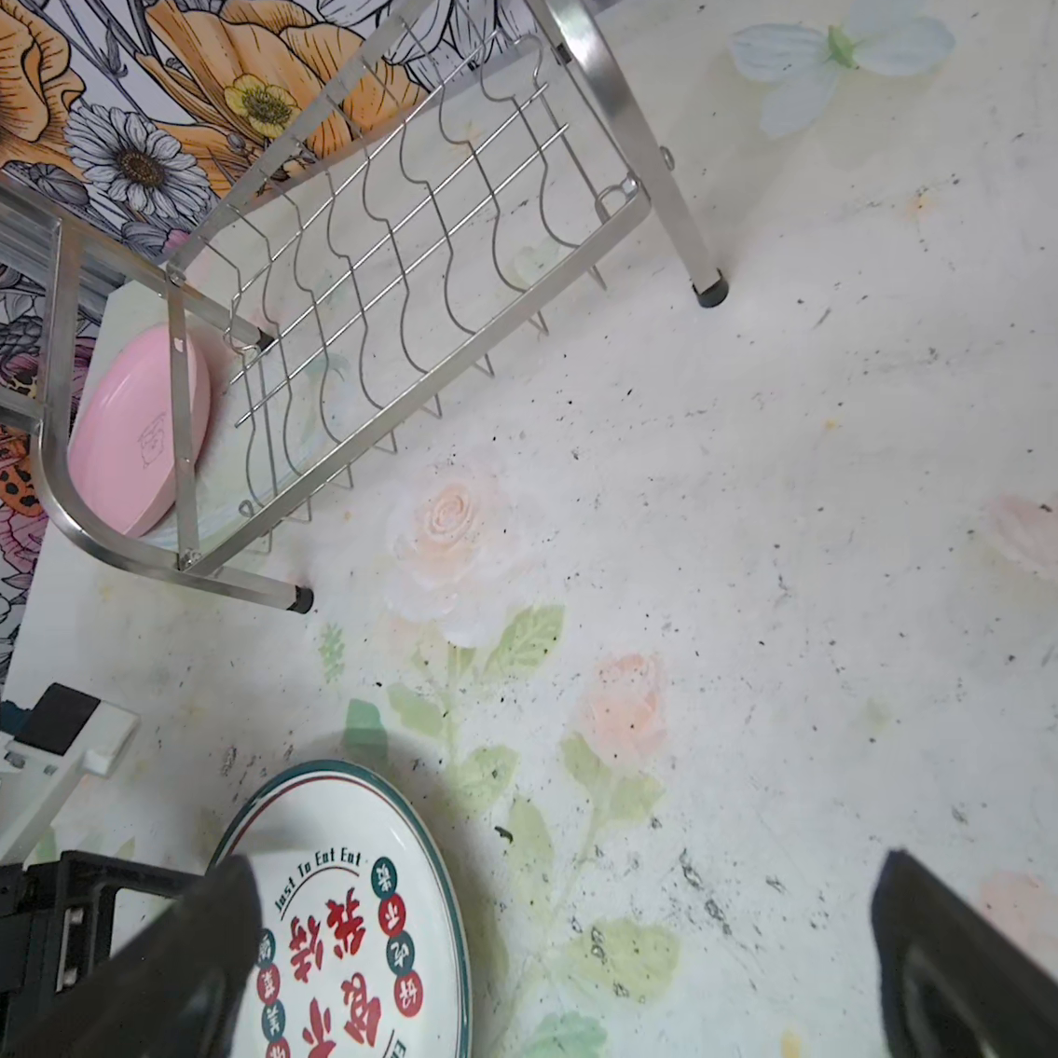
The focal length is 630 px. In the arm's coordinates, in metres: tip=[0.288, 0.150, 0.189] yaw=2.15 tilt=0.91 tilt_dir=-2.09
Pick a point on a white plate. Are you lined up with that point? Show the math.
White plate: at (361, 967)
Spot straight below the gripper: (792, 803)
Error right in the picture ≈ -0.221 m
Error up in the picture ≈ -0.078 m
Picture right, in the arm's axes = (cos(yaw), sin(yaw)) = (cos(2.15), sin(2.15)) = (-0.547, 0.837)
Picture up, in the arm's axes = (-sin(yaw), cos(yaw)) = (-0.837, -0.547)
Move = error right * picture right + error up * picture up = -0.221 * (-0.547, 0.837) + (-0.078) * (-0.837, -0.547) = (0.186, -0.142) m
New position = tip + move = (0.288, 0.150) + (0.186, -0.142) = (0.474, 0.008) m
Length of the move = sqrt(0.186^2 + (-0.142)^2) = 0.234 m
Lined up (within 0.02 m)? 0.234 >= 0.02, so no
